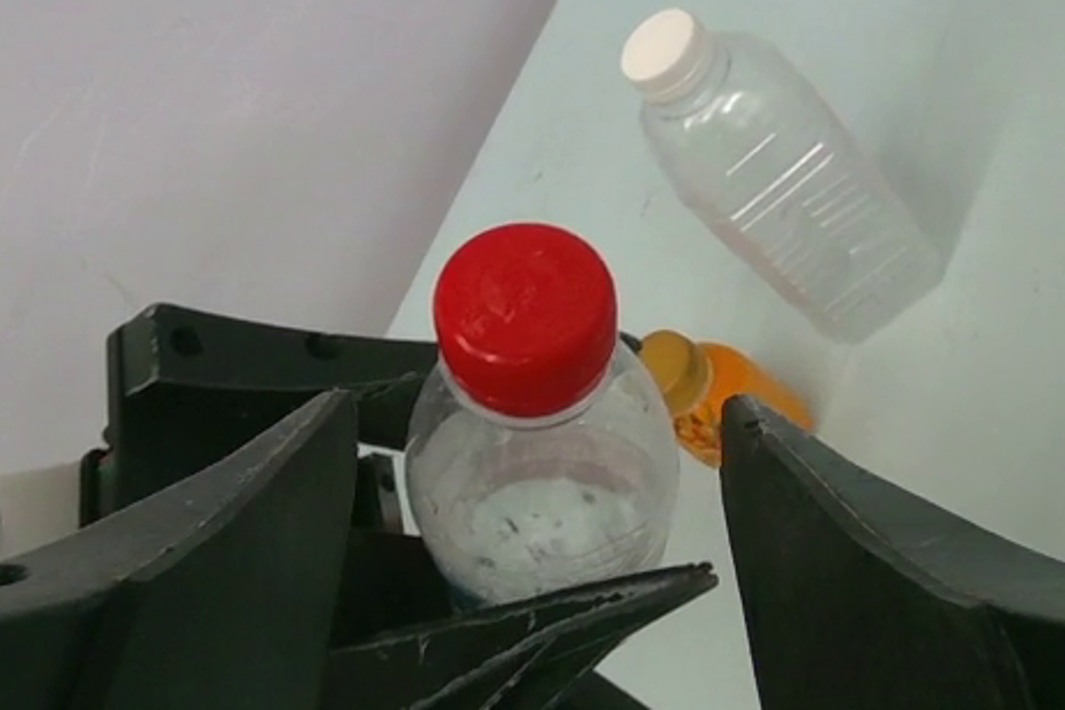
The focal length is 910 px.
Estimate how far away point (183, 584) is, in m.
0.081
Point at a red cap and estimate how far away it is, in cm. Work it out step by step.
Location: (524, 296)
Edge pixels: (525, 224), (525, 416)
Size in the image = 416 - 224 = 192 px
Physical size ~ 3.3 cm
Depth = focal length * physical size / size in the image = 910 * 3.3 / 192 = 15.6 cm
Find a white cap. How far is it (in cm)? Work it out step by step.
Location: (667, 54)
Edge pixels: (636, 87), (700, 23)
Size in the image = sqrt((700 - 636)**2 + (87 - 23)**2) = 91 px
Physical size ~ 3.7 cm
Depth = focal length * physical size / size in the image = 910 * 3.7 / 91 = 37.0 cm
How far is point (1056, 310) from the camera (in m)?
0.459
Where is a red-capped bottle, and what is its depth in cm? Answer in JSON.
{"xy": [540, 457], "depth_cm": 18.3}
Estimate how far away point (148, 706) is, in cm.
7.3
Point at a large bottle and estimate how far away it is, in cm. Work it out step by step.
Location: (754, 153)
Edge pixels: (704, 220), (835, 118)
Size in the image = sqrt((835 - 704)**2 + (220 - 118)**2) = 166 px
Physical size ~ 7.6 cm
Depth = focal length * physical size / size in the image = 910 * 7.6 / 166 = 41.7 cm
